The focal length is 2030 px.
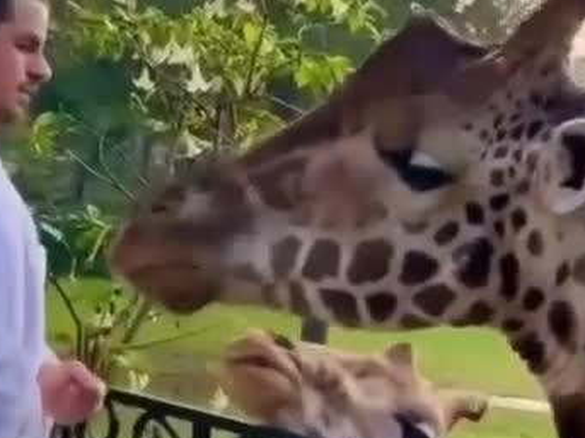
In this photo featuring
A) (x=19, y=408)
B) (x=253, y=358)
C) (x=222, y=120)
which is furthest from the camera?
(x=222, y=120)

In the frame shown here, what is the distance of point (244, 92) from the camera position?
8.40 feet

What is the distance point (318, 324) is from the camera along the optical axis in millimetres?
2027

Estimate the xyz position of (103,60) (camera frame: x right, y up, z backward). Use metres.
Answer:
(-0.25, 0.21, -2.71)

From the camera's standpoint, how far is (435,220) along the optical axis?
161cm

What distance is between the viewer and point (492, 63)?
1.62 meters

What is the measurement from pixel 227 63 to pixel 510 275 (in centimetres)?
99

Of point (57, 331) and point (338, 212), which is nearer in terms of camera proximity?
point (338, 212)

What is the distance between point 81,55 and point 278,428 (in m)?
0.95

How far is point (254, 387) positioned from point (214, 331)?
396 mm

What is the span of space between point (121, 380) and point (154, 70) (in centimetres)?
42

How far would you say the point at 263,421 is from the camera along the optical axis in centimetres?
203

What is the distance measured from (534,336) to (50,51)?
131 cm

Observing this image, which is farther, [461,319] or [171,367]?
[171,367]

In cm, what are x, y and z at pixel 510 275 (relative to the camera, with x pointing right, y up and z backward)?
(17, -4, -160)

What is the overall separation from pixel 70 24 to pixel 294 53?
0.42 m

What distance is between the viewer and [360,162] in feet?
5.35

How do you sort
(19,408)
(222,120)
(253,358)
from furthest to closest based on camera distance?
(222,120)
(253,358)
(19,408)

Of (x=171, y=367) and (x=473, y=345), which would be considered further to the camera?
(x=171, y=367)

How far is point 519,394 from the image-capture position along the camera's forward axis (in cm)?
209

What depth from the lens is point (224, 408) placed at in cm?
234

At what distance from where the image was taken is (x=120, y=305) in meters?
2.64

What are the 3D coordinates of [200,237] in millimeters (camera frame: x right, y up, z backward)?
(-77, -16, -1694)
